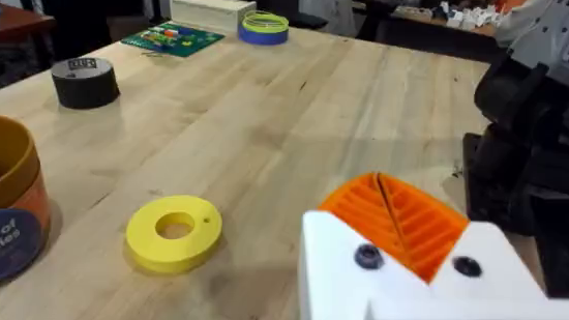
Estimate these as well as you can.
1. Compare the depth of the point at (116,110) and the point at (147,211); which is closer to the camera?
the point at (147,211)
2. What distance separates the point at (37,238) from the camera in metres?
0.332 m
3. Next, the distance between the point at (116,110) and the point at (37,238). Measure in metres.
0.284 m
4. What's the as-the-crow-flies distance from the point at (119,105) to the point at (311,132) in metres?
0.301 m
5. What is the depth value of the point at (119,105) in metres?
0.586 m
6. Please determine how far apart the point at (147,6) and the point at (147,211) are. Measure in metres.
2.764 m
7. farther from camera: the point at (147,6) than the point at (311,132)?
yes
